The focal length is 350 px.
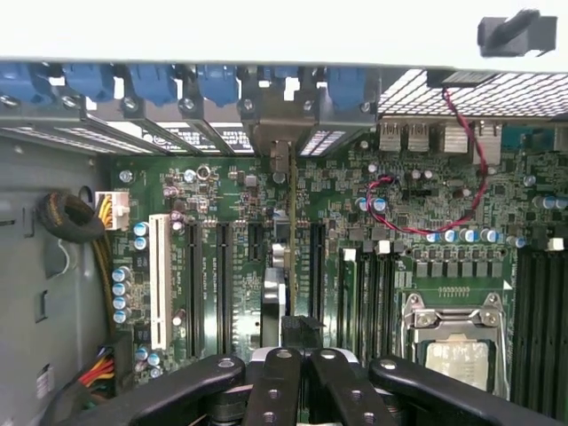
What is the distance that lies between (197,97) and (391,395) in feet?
0.363

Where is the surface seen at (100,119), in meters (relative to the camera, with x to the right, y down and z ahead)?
(-0.068, -0.036, 0.129)

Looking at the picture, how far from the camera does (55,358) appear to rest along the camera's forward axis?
18.3cm

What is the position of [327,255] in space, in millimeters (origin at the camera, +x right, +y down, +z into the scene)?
(30, 25, 234)

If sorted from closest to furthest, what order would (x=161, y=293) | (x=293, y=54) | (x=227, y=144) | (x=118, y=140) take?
(x=293, y=54), (x=118, y=140), (x=227, y=144), (x=161, y=293)

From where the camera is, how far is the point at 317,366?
10.2 centimetres

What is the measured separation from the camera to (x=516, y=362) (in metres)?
0.242

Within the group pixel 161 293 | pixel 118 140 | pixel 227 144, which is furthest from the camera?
pixel 161 293

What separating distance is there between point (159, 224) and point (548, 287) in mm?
263

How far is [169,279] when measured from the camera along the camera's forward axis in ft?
0.743

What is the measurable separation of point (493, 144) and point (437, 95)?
7.4 centimetres

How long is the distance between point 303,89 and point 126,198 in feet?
0.503

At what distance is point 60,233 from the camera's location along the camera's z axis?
0.167m

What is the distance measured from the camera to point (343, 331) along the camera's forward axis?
0.775 ft

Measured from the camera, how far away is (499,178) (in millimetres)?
236

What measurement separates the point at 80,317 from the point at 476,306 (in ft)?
0.837

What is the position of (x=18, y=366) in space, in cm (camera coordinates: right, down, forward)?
(-12.1, 6.8, 15.7)

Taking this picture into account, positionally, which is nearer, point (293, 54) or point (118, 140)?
point (293, 54)

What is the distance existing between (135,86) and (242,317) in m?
0.168

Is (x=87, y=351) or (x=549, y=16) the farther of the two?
(x=87, y=351)

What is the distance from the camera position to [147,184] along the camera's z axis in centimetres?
22.8

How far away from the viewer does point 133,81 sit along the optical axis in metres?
0.106
